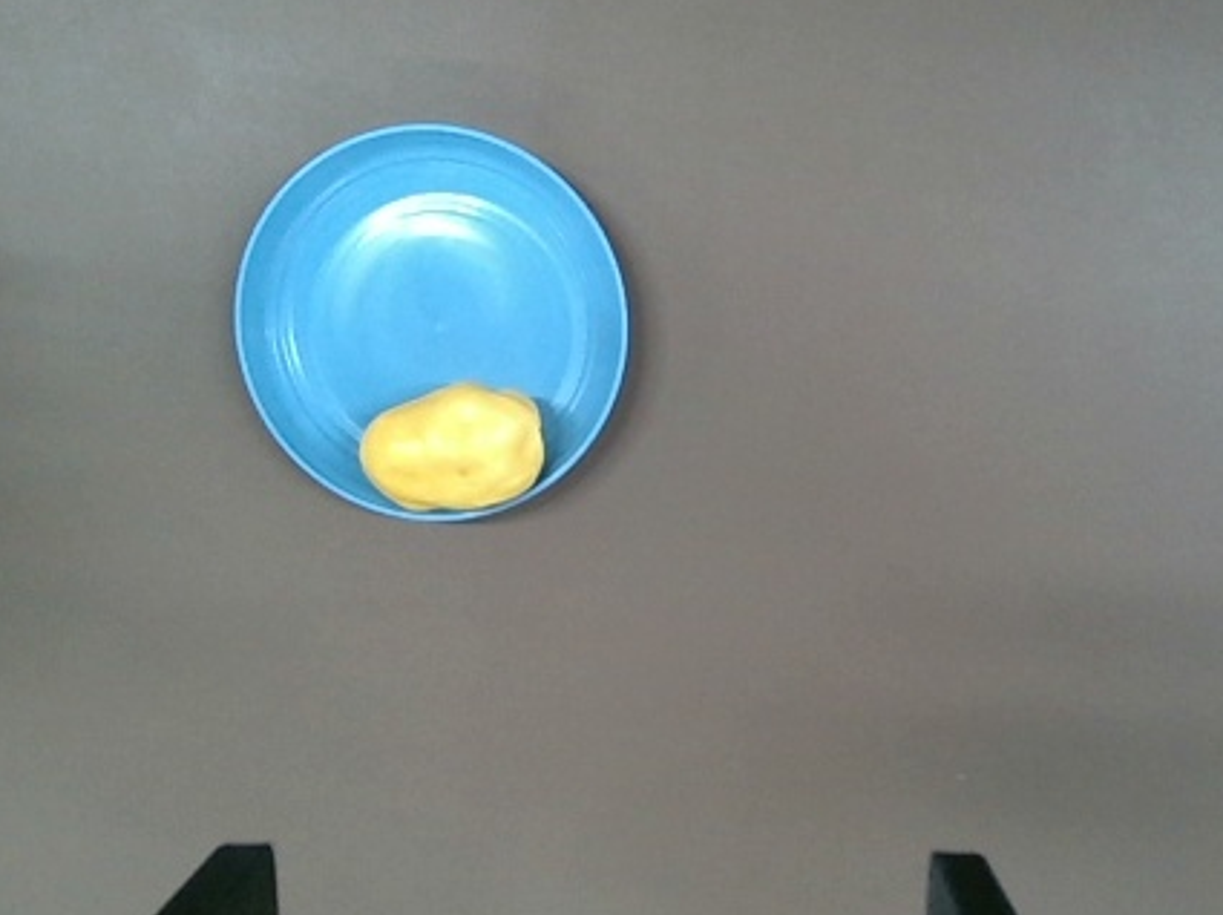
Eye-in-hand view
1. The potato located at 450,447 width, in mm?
60 millimeters.
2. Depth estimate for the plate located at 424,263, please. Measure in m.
0.577 meters.
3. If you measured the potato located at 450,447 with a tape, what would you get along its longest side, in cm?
9.0 centimeters.
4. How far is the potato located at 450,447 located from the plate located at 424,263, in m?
0.104 meters.
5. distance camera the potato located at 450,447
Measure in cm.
54.3 centimeters.
